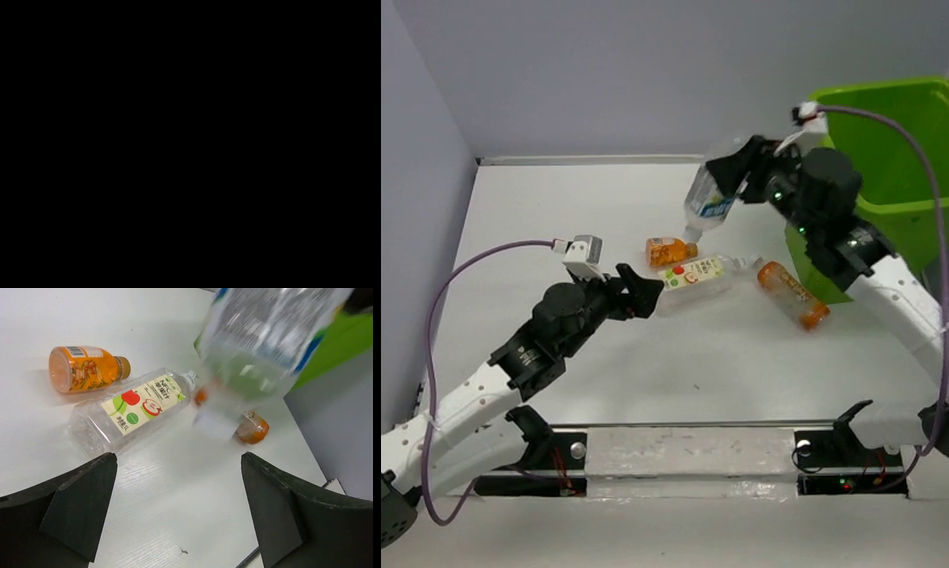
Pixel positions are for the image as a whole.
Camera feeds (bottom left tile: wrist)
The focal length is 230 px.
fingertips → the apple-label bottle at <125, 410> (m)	0.177
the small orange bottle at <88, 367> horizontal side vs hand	left
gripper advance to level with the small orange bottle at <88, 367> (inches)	7.5
